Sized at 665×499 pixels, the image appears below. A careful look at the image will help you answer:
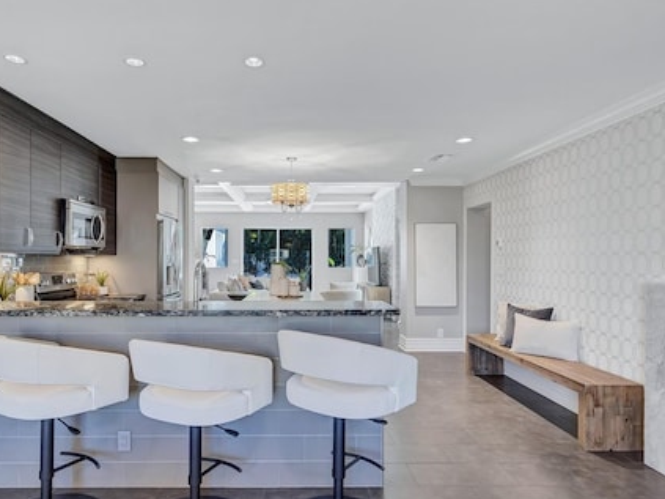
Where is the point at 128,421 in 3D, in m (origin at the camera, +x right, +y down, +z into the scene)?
(-1.20, 1.00, 2.59)

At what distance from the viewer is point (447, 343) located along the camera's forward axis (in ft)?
22.3

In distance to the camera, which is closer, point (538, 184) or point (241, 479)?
point (241, 479)

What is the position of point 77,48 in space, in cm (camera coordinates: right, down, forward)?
(-138, -109, 243)

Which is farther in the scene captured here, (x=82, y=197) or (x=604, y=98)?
(x=82, y=197)

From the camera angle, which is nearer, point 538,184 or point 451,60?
point 451,60

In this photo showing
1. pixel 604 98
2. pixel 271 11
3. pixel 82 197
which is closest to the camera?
pixel 271 11

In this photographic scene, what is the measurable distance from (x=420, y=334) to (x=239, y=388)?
16.3ft

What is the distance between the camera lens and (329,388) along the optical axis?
7.43ft

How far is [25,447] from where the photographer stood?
8.31 feet

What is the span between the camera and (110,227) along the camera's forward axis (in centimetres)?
502

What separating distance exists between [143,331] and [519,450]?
270 cm

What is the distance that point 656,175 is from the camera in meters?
3.45

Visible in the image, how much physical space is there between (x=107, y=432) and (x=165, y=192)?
11.3 ft

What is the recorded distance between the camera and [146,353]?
6.75ft

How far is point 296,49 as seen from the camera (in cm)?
254

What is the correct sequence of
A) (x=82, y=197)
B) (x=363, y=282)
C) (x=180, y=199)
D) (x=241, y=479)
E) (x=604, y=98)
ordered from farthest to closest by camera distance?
(x=363, y=282) > (x=180, y=199) > (x=82, y=197) > (x=604, y=98) > (x=241, y=479)

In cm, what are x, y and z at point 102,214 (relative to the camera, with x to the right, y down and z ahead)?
(-242, -36, 469)

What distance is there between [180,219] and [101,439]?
4007mm

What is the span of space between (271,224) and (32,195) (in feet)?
27.3

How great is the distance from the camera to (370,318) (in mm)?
2659

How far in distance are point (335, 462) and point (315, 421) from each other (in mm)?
406

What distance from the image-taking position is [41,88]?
300cm
